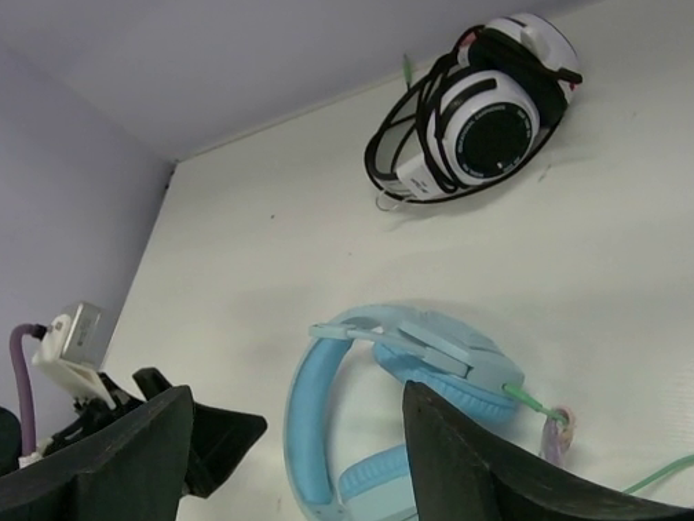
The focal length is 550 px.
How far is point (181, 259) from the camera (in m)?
0.81
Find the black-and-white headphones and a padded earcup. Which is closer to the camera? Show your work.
Black-and-white headphones: pixel (489, 102), depth ≈ 42.9 cm
Padded earcup: pixel (489, 408), depth ≈ 36.3 cm
Depths: 36.3 < 42.9
Closer to the camera: padded earcup
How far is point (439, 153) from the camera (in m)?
0.46
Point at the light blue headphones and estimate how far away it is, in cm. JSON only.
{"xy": [428, 348], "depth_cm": 37.4}
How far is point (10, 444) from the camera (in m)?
0.29
